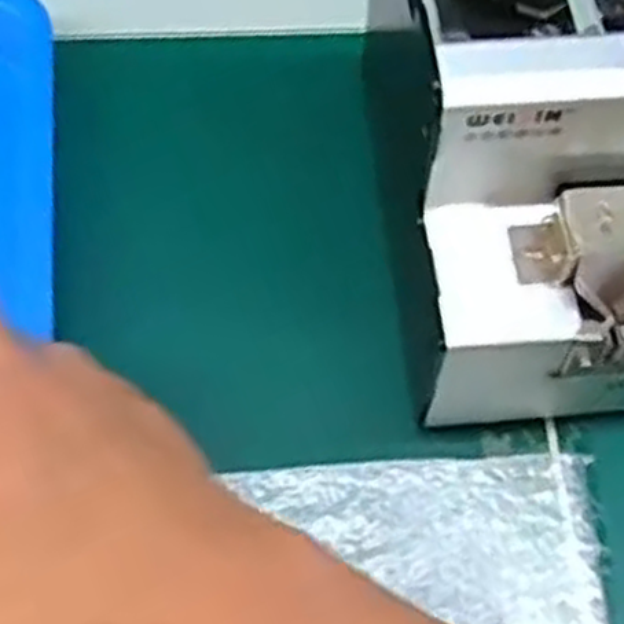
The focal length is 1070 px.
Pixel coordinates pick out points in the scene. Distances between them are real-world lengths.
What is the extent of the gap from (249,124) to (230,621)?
0.283 meters

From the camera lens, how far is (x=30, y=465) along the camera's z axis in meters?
0.299

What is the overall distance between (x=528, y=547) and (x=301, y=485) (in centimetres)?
8.9

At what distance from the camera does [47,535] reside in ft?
0.975

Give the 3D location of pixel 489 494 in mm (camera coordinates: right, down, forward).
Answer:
(69, 70, 420)

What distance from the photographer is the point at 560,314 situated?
0.372 m

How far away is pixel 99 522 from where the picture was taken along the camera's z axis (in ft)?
0.983

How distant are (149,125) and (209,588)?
0.281 meters

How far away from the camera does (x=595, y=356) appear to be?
38.0 cm

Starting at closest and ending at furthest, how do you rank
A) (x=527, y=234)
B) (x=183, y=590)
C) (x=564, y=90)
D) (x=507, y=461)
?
(x=183, y=590) < (x=564, y=90) < (x=527, y=234) < (x=507, y=461)

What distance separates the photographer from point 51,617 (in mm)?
295

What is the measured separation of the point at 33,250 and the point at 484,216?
18.4cm

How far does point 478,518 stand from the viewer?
41.4 centimetres

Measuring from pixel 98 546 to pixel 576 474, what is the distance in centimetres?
20.3

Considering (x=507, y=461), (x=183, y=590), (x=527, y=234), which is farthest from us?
(x=507, y=461)

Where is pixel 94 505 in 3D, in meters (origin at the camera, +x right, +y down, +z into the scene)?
(-0.060, 0.053, 0.301)

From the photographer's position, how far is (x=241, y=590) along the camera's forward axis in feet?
0.999

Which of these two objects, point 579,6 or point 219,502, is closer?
point 219,502

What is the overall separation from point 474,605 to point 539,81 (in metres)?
0.191

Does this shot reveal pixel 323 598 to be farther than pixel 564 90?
No

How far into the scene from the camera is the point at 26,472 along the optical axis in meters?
0.299

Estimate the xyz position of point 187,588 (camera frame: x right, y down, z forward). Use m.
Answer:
(-0.034, 0.076, 0.301)
